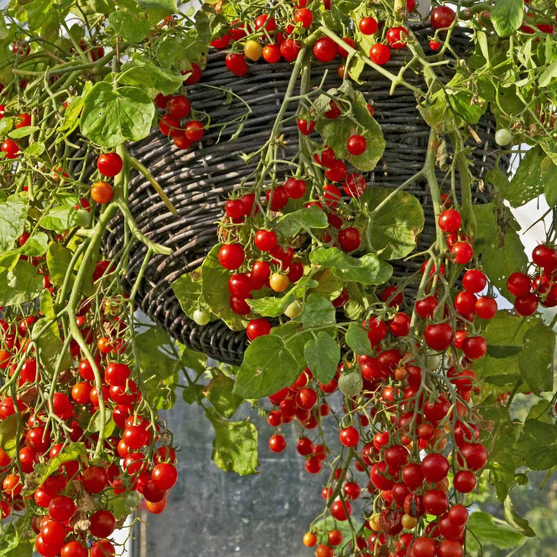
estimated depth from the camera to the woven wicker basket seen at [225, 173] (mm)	1126
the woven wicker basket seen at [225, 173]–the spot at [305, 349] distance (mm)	213
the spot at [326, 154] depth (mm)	1073
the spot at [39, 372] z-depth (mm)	1104
